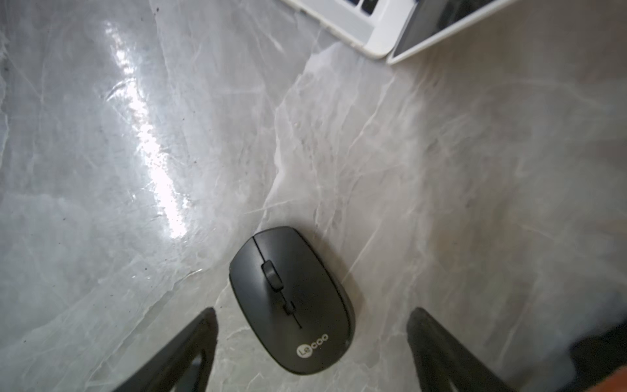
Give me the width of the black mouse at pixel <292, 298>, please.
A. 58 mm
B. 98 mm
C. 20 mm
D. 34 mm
A. 58 mm
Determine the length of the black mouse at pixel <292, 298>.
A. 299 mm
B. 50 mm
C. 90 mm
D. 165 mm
C. 90 mm
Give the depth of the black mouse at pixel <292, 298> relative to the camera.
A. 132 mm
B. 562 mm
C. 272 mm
A. 132 mm
